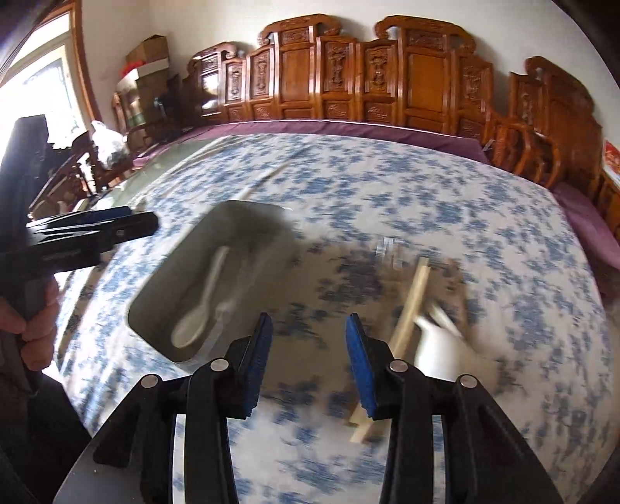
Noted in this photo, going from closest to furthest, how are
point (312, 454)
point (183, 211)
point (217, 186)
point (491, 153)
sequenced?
point (312, 454)
point (183, 211)
point (217, 186)
point (491, 153)

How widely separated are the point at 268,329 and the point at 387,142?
59.3 cm

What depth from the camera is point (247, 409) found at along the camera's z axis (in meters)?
0.062

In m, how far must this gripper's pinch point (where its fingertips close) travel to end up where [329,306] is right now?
0.119

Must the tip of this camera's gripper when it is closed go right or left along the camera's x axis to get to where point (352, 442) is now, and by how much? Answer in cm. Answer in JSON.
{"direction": "right", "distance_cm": 3.5}

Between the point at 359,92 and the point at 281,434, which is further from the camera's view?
the point at 359,92

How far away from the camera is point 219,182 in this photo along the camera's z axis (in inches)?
18.58

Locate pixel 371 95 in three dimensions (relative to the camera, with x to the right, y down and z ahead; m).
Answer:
(0.318, -0.846, 0.971)

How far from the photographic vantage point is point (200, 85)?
4.267ft

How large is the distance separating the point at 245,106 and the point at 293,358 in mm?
1580

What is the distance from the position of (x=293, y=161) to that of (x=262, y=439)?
1.654 ft

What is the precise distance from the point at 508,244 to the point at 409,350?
0.251 meters

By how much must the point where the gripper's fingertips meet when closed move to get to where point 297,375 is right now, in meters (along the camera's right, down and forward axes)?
(-0.011, 0.067, 0.070)

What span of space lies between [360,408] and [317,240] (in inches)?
8.29

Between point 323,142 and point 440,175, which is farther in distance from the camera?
point 323,142

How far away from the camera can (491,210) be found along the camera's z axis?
329 millimetres

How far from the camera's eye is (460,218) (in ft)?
1.046

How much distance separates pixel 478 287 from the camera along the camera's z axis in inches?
9.22

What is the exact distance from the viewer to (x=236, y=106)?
1.300m

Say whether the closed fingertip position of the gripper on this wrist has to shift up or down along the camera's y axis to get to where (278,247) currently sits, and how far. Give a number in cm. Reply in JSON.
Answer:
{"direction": "up", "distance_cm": 5.2}

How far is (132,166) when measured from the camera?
129.6cm

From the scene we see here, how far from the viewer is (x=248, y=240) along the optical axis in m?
0.322

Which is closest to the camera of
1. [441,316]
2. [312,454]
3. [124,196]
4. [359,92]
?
[312,454]

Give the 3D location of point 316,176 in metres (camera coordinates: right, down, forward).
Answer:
(0.015, -0.163, 0.436)

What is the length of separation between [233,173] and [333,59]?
1024 mm

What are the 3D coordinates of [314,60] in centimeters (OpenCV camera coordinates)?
(3.0, -110.0, 96.3)

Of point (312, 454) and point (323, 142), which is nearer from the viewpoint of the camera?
point (312, 454)
